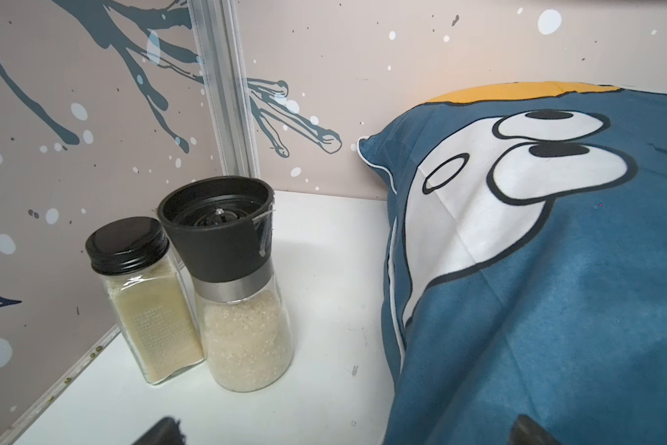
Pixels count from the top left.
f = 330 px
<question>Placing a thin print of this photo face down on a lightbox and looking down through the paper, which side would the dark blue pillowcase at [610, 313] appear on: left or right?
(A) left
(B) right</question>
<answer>(A)</answer>
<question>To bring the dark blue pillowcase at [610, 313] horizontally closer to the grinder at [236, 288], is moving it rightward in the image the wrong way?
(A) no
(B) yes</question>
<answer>(B)</answer>
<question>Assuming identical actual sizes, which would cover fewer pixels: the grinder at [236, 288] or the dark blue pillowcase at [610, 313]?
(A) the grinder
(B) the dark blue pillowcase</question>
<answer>(A)</answer>
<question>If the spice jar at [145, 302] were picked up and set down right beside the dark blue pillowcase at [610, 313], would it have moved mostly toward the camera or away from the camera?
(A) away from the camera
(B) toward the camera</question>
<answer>(B)</answer>
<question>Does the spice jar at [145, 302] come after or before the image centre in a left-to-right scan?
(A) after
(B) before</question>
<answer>(B)</answer>
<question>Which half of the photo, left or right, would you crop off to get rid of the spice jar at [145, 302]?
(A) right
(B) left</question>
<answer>(B)</answer>
